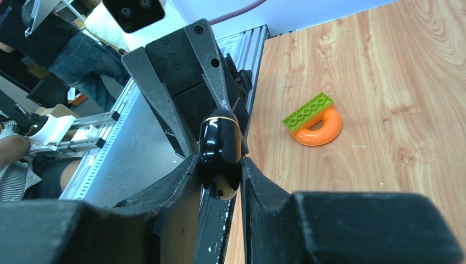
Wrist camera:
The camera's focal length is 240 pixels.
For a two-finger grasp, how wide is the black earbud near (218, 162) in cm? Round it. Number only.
2
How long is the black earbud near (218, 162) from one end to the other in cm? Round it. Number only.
5
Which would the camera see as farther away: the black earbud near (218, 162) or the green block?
green block
